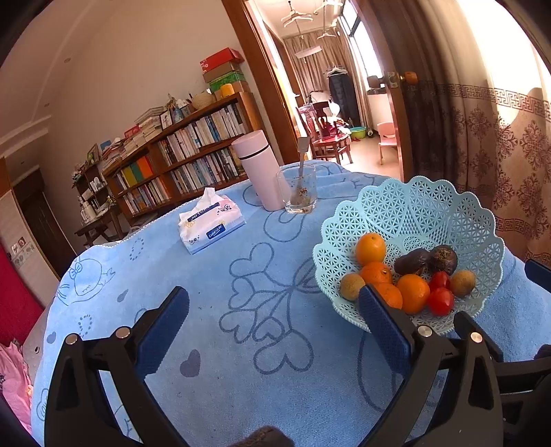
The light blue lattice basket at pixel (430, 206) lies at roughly 224 millimeters from the camera.
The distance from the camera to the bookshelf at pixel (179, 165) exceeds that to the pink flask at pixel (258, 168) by 1009 millimeters.
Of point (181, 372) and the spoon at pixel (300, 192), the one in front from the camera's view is point (181, 372).
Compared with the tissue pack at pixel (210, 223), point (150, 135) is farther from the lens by 870 millimeters.
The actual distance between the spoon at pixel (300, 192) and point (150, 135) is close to 1429 millimeters.
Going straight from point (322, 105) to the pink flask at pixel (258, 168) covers 2858 millimeters.
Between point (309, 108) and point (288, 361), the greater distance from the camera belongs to point (309, 108).
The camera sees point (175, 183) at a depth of 1531 millimeters.
